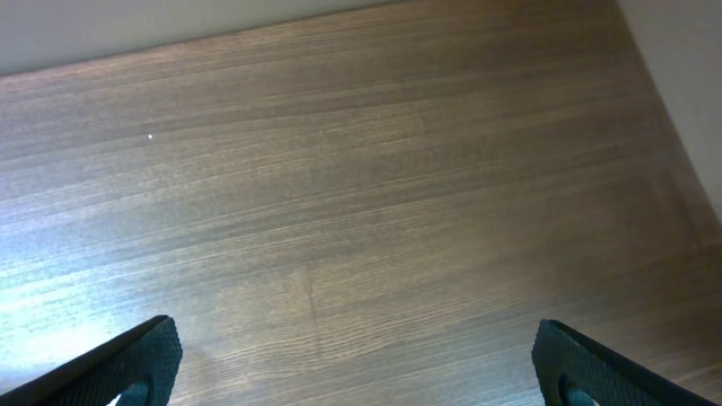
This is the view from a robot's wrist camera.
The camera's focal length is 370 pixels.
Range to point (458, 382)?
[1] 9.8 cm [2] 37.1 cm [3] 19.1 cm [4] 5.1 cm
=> 2
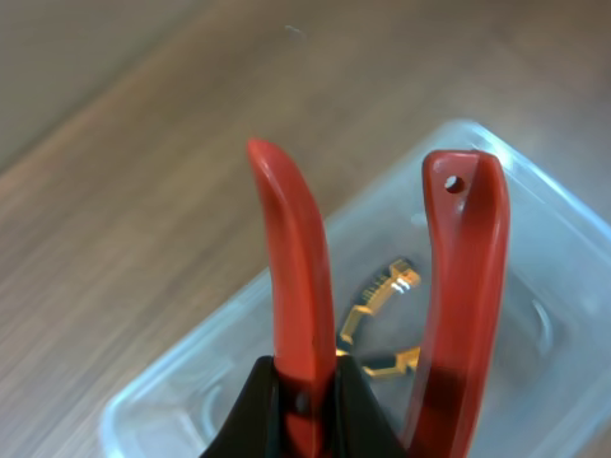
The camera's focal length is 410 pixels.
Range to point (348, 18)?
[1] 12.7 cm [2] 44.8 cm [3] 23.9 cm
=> 2
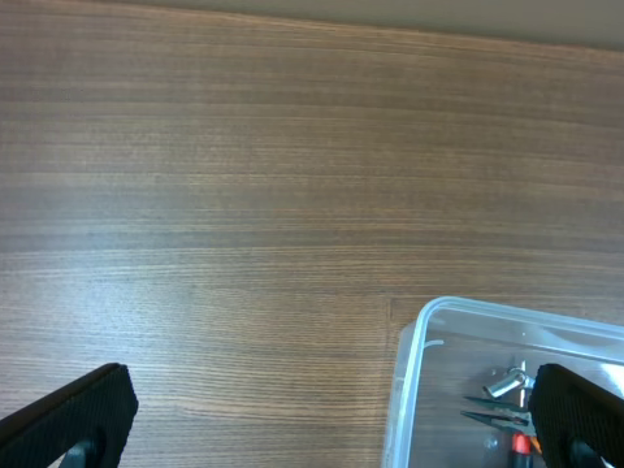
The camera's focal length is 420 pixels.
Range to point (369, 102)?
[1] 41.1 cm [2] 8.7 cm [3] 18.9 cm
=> 1
